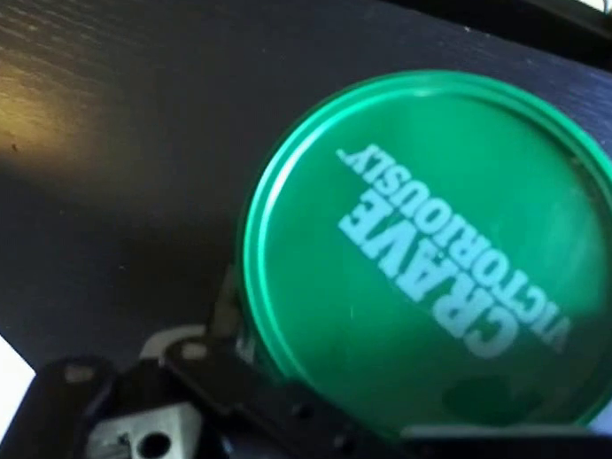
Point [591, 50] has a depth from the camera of 16.2 inches.
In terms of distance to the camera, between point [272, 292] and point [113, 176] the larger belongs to point [113, 176].
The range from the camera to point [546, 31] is 16.2 inches.
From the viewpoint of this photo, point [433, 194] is 5.7 inches away.
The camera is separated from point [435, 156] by 5.8 inches.
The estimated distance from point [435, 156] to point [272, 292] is 1.9 inches.
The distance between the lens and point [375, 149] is 5.8 inches.
